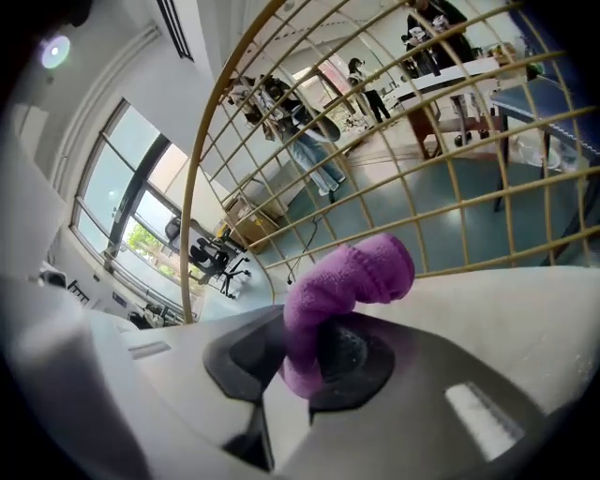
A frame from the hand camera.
Input: Which is the far one, the surface at [382, 116] or the point @ [342, 281]?
Output: the surface at [382, 116]
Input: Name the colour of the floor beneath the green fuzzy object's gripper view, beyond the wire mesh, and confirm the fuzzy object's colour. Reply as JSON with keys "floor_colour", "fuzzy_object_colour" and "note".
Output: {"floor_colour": "blue-green", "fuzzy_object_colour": "purple", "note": "The fuzzy object is purple, not green."}
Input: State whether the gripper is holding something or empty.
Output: Holding something
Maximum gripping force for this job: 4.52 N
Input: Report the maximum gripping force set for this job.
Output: 4.52 N
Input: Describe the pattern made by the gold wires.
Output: The gold wires cross each other to form an open grid.
Input: Distance between the point @ [342, 281] and the surface at [196, 291] please
Output: approximately 12.9 feet
